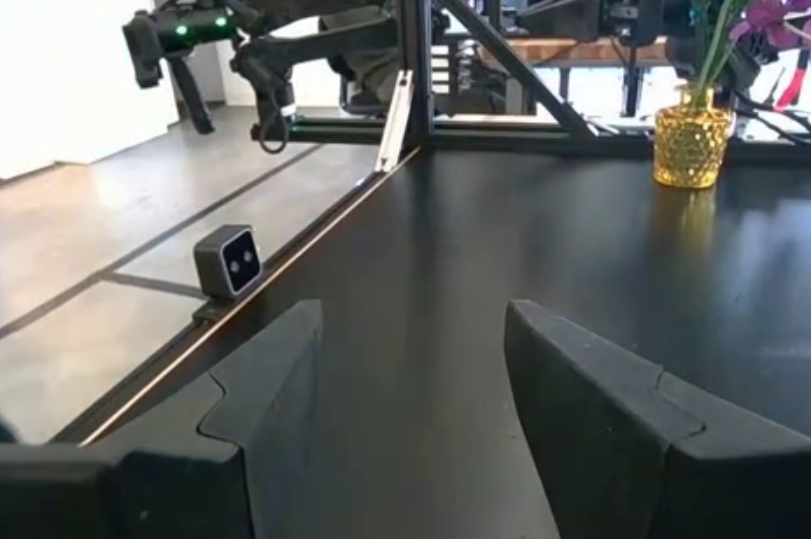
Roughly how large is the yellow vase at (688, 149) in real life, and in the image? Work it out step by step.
Actual size ≈ 8.6 cm
Opposite edges: (682, 186), (696, 103)
Size in the image = sqrt((696 - 682)^2 + (186 - 103)^2) = 84 px
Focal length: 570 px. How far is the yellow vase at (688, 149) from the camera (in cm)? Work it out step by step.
Depth = focal length * actual size / size in the image = 570 * 8.6 / 84 = 58.4 cm
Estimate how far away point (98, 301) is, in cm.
206.0
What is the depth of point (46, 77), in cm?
365.4
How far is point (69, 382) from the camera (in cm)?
165.3
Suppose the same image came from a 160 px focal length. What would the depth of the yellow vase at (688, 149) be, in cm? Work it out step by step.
Depth = focal length * actual size / size in the image = 160 * 8.6 / 84 = 16.4 cm
